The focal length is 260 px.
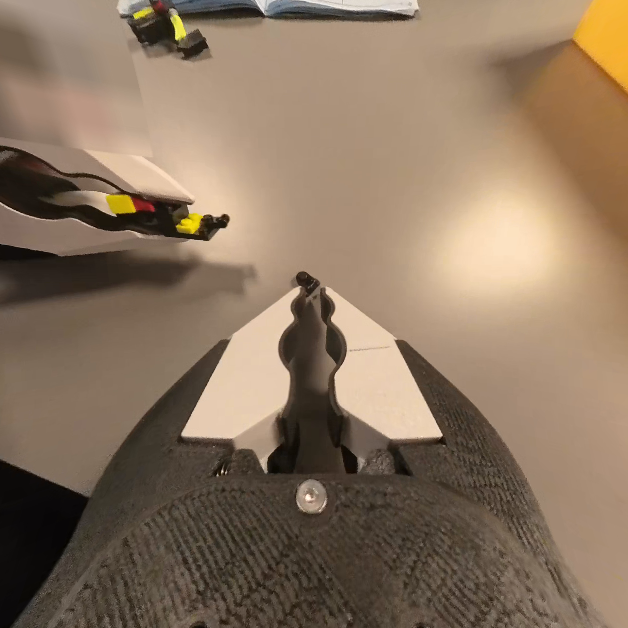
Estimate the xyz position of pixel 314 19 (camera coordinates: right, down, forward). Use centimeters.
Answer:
(0.0, -25.9, 23.2)

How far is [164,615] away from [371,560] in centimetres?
3.1

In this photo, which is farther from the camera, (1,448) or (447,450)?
(1,448)

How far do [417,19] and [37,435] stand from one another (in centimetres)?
40.6

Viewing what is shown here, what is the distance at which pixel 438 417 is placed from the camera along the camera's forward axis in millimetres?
69

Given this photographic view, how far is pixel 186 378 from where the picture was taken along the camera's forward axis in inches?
3.19

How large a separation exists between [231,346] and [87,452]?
0.350ft

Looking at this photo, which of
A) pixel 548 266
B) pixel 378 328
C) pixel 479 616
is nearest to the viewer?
pixel 479 616

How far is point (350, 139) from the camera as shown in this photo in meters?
0.191

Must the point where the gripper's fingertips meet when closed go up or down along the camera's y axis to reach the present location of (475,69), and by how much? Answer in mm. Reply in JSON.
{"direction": "up", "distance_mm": 184}

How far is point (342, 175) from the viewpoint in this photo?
18.2cm

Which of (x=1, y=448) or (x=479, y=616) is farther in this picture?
(x=1, y=448)

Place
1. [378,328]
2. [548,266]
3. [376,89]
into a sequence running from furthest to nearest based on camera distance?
[376,89], [548,266], [378,328]

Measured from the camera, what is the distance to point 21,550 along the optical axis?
150mm

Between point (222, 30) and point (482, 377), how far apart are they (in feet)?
1.104

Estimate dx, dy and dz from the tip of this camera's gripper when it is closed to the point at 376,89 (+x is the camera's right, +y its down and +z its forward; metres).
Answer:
(0.050, -0.162, 0.053)

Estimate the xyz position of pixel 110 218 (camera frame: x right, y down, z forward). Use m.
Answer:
(-0.106, -0.050, 0.137)

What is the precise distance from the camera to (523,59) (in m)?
0.217

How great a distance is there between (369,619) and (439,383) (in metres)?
0.056

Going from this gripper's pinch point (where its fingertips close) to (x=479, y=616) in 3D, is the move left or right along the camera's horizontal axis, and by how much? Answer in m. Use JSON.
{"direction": "right", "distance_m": 0.024}

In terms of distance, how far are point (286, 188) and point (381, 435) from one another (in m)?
0.166

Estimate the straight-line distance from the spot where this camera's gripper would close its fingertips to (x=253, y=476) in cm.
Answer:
11.1

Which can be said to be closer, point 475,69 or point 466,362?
point 466,362

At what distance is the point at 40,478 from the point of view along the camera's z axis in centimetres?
13.2

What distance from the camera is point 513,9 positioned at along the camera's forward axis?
237 millimetres

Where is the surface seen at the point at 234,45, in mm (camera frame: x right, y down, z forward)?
(-67, -226, 221)

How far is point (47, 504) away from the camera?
0.465ft
